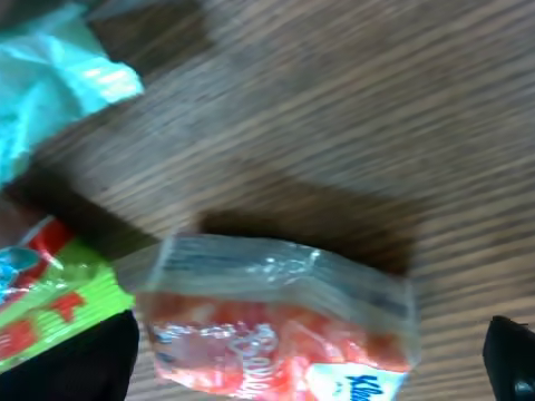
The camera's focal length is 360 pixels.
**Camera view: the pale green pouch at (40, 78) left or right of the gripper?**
left

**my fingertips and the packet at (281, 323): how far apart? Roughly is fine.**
~0.01 meters

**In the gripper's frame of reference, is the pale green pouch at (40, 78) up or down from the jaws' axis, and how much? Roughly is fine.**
0.06 meters up

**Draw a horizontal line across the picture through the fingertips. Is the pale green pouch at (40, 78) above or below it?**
above

